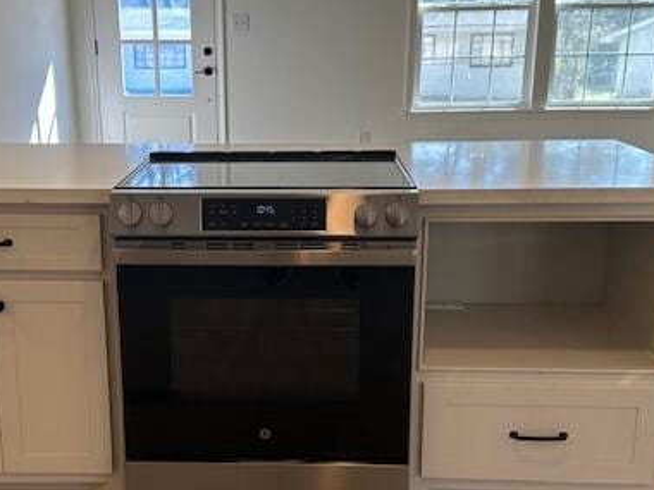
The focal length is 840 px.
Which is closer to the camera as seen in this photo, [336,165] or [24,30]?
[336,165]

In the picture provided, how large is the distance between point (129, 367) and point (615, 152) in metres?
1.49

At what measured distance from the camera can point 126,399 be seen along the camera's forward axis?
6.49 ft

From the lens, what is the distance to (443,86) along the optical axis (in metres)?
6.59

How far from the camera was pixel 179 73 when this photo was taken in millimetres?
6322

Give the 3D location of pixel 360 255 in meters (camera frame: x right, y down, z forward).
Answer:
(0.07, 0.02, 1.89)

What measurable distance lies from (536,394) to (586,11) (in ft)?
16.6

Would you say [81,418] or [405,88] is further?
[405,88]

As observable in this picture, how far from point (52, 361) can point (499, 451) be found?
1136 mm

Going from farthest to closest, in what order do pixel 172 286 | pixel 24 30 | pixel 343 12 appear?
pixel 343 12
pixel 24 30
pixel 172 286

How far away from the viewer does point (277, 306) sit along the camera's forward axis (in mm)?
1940

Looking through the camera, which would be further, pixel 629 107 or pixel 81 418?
pixel 629 107

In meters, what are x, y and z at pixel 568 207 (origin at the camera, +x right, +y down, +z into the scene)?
(0.55, -0.09, 1.97)

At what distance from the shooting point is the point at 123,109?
636 centimetres

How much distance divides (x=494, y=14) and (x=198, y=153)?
468cm

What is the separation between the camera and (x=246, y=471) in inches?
80.0

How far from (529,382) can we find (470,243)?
0.50 metres

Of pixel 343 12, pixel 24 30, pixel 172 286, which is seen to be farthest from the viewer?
pixel 343 12

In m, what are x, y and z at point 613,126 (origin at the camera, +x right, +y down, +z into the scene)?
(2.17, -0.90, 6.63)

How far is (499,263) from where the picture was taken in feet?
8.15

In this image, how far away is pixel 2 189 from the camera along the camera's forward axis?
1.90 meters

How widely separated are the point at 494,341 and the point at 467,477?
36 cm

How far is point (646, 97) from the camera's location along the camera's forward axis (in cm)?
667
